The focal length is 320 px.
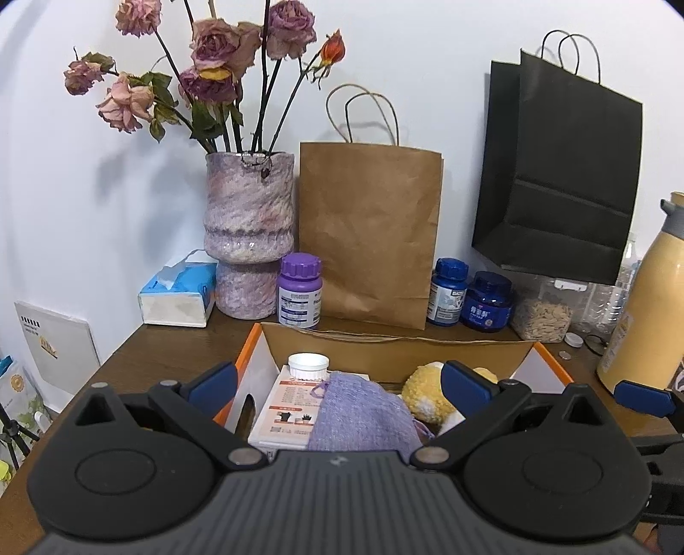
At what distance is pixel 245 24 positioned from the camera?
0.238m

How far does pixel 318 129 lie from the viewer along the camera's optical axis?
0.455 meters

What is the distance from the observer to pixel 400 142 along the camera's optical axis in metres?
0.458

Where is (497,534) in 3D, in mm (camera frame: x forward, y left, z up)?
(35, -25, -40)

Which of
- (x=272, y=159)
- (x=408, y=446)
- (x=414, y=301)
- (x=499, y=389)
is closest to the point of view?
(x=499, y=389)

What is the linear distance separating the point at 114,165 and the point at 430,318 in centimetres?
66.2

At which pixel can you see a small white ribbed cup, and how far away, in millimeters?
(309, 366), 298 millimeters

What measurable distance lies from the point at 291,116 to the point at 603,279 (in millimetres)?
574

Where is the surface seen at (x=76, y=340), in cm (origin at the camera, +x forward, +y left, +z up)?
(64.9, 73.0, -15.5)

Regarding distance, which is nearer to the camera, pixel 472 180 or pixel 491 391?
pixel 491 391

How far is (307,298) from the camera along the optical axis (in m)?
0.425

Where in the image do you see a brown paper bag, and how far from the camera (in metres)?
(370,239), 0.441 metres

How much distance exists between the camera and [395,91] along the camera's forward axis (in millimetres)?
425

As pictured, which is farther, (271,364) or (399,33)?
(399,33)

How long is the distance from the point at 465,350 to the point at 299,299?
22.1 cm

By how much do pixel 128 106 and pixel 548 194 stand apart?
0.543 meters

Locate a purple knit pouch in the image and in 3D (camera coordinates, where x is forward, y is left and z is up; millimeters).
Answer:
[359,416], at (222, -15, -98)

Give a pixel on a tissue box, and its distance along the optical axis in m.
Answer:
(180, 290), 0.403 m

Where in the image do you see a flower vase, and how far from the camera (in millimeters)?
(250, 233), 396 millimeters

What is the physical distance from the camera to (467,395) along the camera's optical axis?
111 millimetres

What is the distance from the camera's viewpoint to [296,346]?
1.088 feet

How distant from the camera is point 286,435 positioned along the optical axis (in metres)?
0.192

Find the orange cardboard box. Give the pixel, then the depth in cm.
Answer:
[385, 344], 33.1 cm
